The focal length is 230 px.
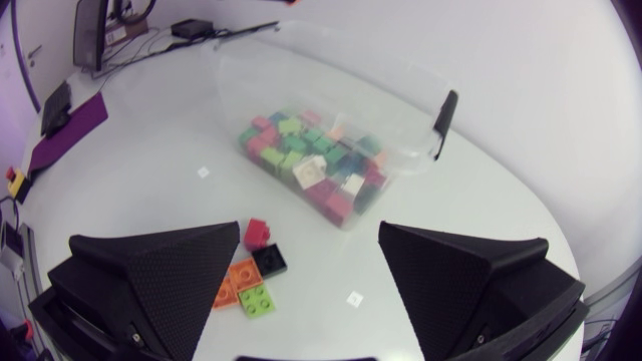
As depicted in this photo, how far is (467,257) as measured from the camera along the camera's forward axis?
4.5 cm

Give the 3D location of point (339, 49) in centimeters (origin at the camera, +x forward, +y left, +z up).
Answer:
(30.8, -4.1, 17.9)

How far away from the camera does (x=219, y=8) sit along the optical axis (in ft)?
2.445

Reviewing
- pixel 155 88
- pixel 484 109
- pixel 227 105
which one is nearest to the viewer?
pixel 227 105

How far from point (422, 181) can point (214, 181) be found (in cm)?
34.3

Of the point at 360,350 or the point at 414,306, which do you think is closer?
the point at 414,306

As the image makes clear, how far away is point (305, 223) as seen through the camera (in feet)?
0.973

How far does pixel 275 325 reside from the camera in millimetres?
207

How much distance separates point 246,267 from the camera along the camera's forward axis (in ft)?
0.764

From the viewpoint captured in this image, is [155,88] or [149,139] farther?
[155,88]

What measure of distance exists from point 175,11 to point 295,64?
127.6 cm

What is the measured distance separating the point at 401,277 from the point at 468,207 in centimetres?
35.9

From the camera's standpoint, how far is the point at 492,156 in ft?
1.481

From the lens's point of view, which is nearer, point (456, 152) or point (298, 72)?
point (298, 72)

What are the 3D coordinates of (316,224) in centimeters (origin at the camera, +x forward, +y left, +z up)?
(29.7, -0.6, -7.3)

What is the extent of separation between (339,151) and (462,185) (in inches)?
12.59

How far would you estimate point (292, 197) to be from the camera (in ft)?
1.049

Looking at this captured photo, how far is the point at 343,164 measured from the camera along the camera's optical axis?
20.3cm

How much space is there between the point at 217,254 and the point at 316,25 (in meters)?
0.351

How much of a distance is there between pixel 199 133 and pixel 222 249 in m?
0.369

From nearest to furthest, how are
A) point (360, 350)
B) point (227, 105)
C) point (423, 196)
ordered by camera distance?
point (360, 350) → point (227, 105) → point (423, 196)

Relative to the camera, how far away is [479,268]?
3.9 cm

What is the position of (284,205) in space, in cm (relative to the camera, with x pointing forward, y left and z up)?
(31.1, 3.8, -5.0)
